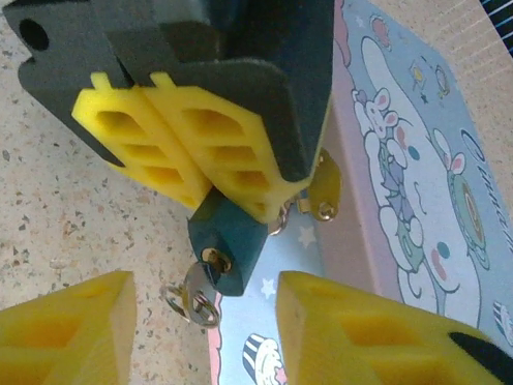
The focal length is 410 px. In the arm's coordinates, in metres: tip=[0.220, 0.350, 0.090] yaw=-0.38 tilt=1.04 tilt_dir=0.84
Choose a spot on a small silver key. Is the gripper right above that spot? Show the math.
Small silver key: pixel (203, 285)
Going straight down, the gripper lands at: (196, 293)
Offset right in the picture ~ 0.002 m
Offset up in the picture ~ 0.002 m
Picture right, in the arm's axes = (cos(yaw), sin(yaw)) = (cos(-0.38), sin(-0.38)) = (0.929, -0.371)
Picture up, in the arm's axes = (-sin(yaw), cos(yaw)) = (0.371, 0.929)
Move = offset right * picture right + offset up * picture up = 0.002 * (0.929, -0.371) + 0.002 * (0.371, 0.929) = (0.003, 0.001) m
New position = tip + move = (0.220, 0.350) + (0.003, 0.001) = (0.223, 0.351) m
Distance to move = sqrt(0.003**2 + 0.001**2) = 0.003 m
Lined up (within 0.02 m)? 0.003 < 0.02, so yes
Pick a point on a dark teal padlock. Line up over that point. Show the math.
Dark teal padlock: pixel (237, 238)
Going straight down, the gripper lands at: (196, 293)
Offset right in the picture ~ 0.009 m
Offset up in the picture ~ 0.013 m
Picture right, in the arm's axes = (cos(yaw), sin(yaw)) = (cos(-0.38), sin(-0.38)) = (0.929, -0.371)
Picture up, in the arm's axes = (-sin(yaw), cos(yaw)) = (0.371, 0.929)
Move = offset right * picture right + offset up * picture up = 0.009 * (0.929, -0.371) + 0.013 * (0.371, 0.929) = (0.013, 0.009) m
New position = tip + move = (0.220, 0.350) + (0.013, 0.009) = (0.233, 0.359) m
Distance to move = sqrt(0.013**2 + 0.009**2) = 0.016 m
Lined up before the move (within 0.02 m)? 0.016 < 0.02, so yes
